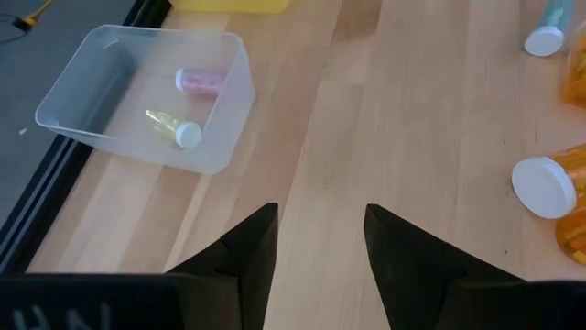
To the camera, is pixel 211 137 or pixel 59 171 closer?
pixel 211 137

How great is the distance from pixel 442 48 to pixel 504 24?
0.07 metres

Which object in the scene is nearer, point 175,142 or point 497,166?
point 497,166

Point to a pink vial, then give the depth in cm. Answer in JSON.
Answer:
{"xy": [202, 79], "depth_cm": 32.6}

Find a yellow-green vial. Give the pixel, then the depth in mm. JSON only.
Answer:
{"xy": [172, 129], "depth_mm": 314}

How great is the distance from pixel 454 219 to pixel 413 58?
17.3cm

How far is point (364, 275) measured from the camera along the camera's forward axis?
23.6 cm

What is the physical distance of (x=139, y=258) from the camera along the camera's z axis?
0.908 feet

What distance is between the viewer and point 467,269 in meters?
0.06

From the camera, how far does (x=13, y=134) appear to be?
184.0 cm

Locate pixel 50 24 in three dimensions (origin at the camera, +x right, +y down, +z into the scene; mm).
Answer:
(-1876, -1102, 2250)

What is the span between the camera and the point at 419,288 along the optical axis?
0.07m

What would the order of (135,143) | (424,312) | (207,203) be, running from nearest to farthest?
1. (424,312)
2. (135,143)
3. (207,203)

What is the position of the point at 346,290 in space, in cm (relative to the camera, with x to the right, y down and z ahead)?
(4.0, 9.7, 23.4)

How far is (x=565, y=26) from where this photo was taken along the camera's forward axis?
0.27 m

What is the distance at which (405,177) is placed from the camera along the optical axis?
262mm

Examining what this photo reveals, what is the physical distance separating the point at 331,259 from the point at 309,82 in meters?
0.19

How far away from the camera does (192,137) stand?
0.31m

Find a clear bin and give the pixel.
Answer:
(92, 102)

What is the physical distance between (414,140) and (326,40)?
0.16 meters
